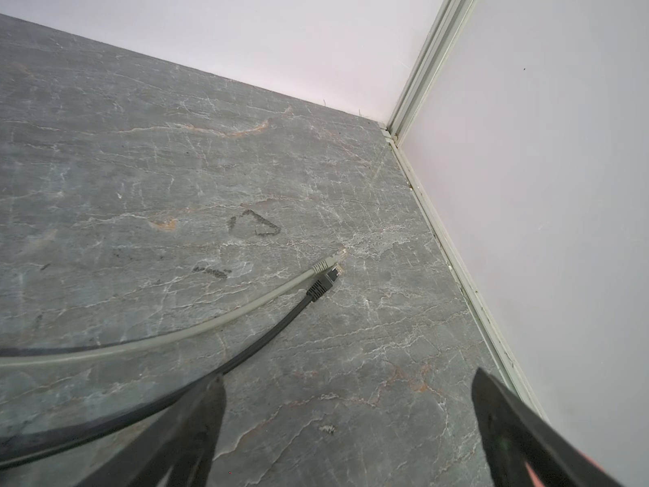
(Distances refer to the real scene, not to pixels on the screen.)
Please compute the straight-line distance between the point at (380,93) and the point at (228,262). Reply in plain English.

approx 18.1 in

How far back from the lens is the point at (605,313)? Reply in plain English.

About 9.6 in from the camera.

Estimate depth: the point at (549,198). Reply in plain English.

11.7 in.

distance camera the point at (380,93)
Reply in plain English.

21.1 in from the camera.

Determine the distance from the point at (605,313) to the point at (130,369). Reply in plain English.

15.6 in or so.

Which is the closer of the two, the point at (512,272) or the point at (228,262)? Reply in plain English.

The point at (228,262) is the nearer one.

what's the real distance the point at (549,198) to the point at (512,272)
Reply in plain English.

I'd say 3.7 in.

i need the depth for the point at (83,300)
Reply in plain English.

It's roughly 7.9 in from the lens.

